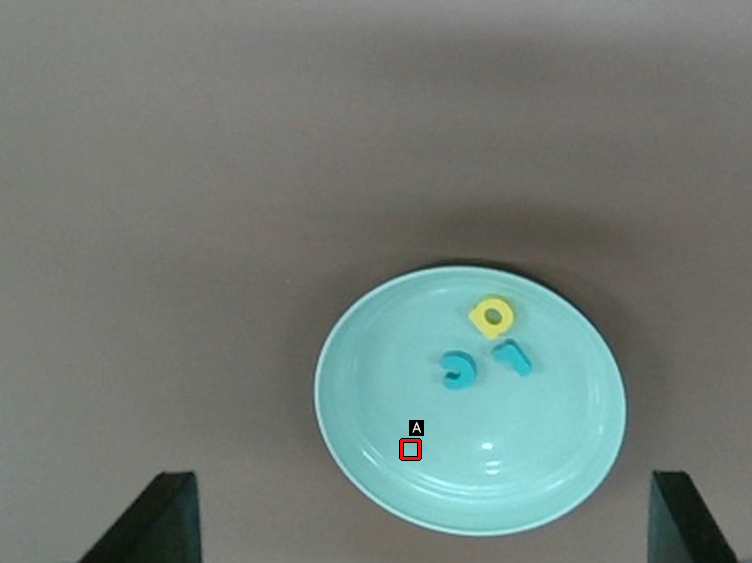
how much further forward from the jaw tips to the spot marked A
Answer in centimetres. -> 34.4 cm
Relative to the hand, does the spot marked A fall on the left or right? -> left
